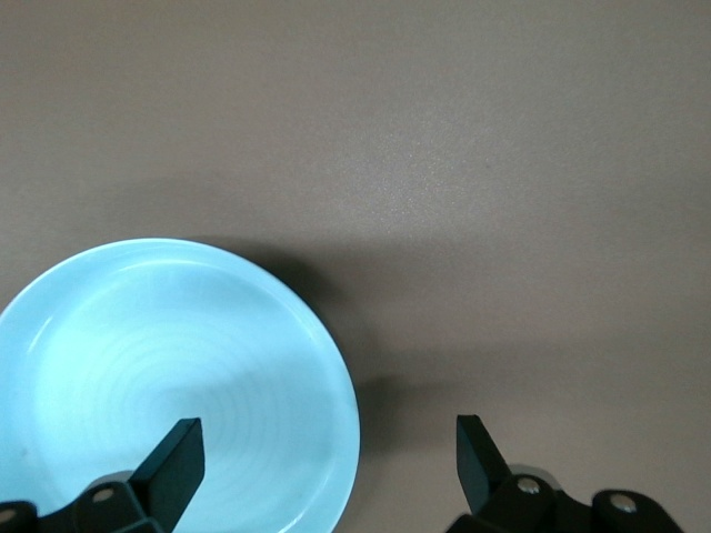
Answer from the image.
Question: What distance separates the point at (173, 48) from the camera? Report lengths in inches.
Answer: 8.1

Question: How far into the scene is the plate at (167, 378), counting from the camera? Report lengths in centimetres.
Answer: 22.0

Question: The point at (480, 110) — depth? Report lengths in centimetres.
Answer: 21.0

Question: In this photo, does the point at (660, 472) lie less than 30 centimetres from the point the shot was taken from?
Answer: Yes.

